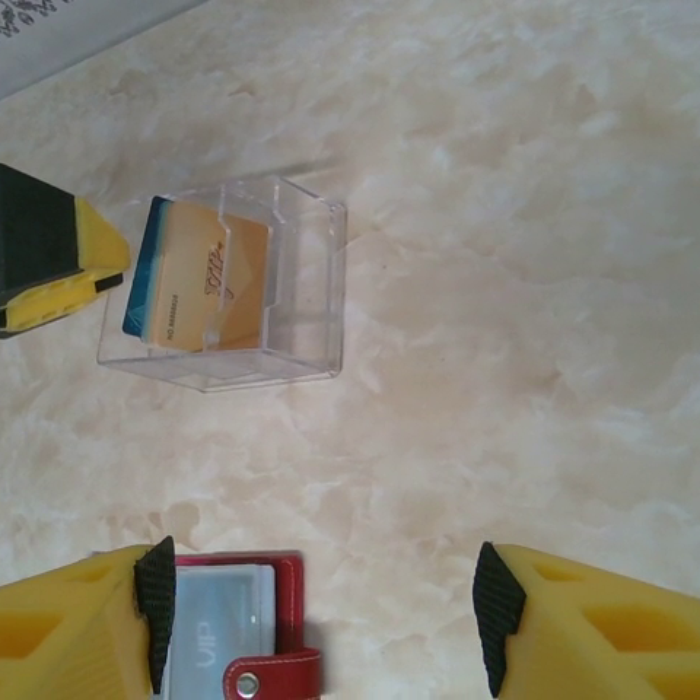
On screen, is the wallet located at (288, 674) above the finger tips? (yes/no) no
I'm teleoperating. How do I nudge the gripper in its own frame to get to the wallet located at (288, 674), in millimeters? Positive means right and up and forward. -14, -161, 95
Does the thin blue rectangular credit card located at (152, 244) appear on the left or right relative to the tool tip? left
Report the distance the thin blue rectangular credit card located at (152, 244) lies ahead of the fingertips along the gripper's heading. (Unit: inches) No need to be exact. 9
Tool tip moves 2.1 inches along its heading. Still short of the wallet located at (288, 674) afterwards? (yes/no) yes
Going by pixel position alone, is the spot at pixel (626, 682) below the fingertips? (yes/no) yes
